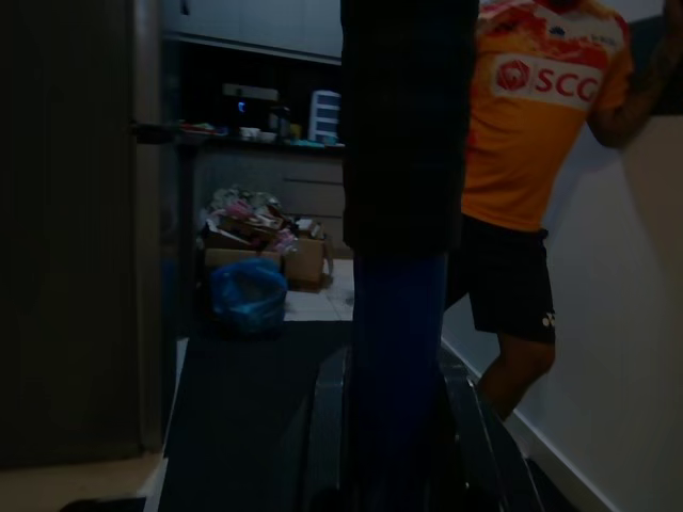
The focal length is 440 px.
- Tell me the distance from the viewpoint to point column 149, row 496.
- About 104.4 cm
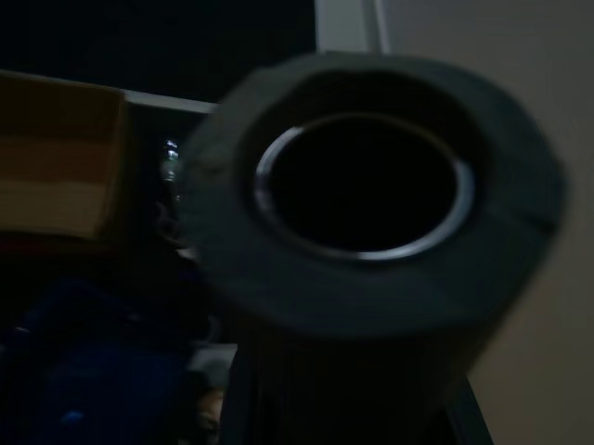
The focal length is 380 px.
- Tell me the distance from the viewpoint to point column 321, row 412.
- About 4.8 cm
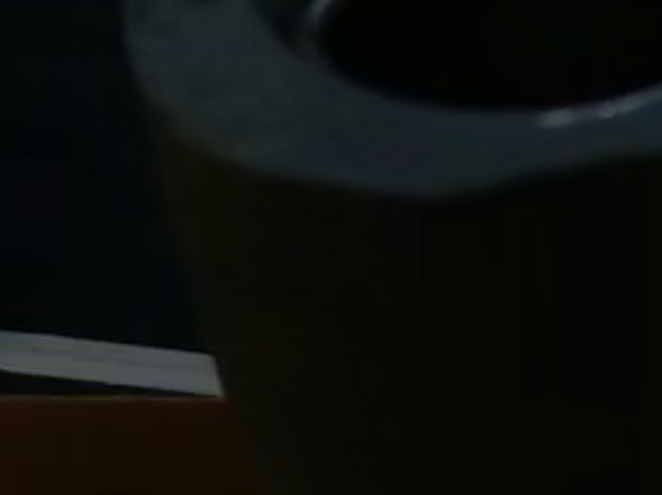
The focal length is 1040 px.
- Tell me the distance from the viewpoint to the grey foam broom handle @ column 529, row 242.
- About 4.0 cm
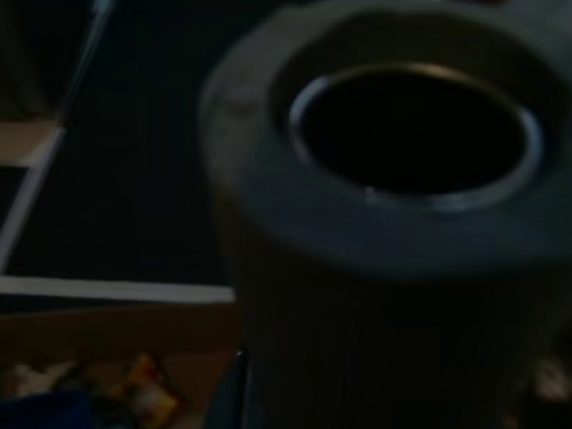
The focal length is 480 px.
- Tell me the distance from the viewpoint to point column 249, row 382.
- About 7.2 cm
